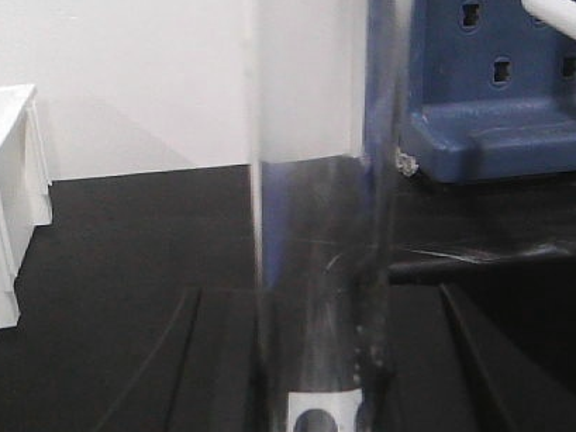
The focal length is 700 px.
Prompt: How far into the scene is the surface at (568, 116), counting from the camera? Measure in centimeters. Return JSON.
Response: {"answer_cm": 62.3}

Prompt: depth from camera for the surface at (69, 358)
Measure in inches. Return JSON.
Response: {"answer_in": 17.1}

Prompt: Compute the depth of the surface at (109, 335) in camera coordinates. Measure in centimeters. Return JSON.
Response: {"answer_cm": 45.1}

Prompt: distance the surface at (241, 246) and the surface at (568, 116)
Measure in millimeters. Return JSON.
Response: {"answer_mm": 325}

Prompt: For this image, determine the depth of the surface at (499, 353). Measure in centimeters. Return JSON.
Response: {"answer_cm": 9.2}

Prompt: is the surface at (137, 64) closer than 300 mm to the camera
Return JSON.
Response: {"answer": false}

